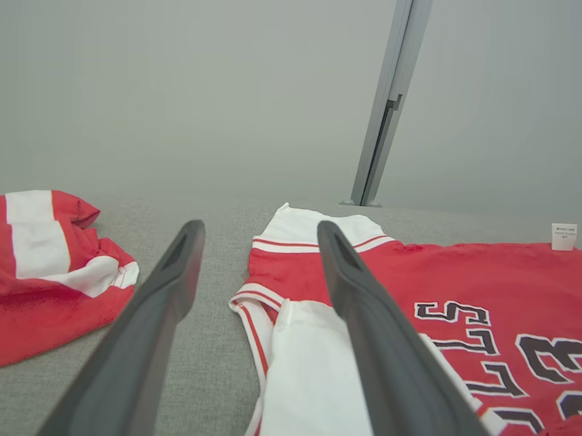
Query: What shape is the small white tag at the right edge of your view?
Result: Roughly square
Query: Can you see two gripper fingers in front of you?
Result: Yes, two dark, blurry gripper fingers reach up from the bottom of the view.
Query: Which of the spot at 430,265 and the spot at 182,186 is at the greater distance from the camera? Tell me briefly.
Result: The spot at 182,186, by depth.
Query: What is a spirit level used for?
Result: A spirit level is used to check whether a surface is perfectly horizontal or vertical.
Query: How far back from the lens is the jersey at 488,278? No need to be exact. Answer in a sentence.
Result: That's 32 cm.
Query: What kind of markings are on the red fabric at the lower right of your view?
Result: It has large black characters outlined in white.
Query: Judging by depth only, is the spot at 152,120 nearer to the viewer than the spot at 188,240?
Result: No.
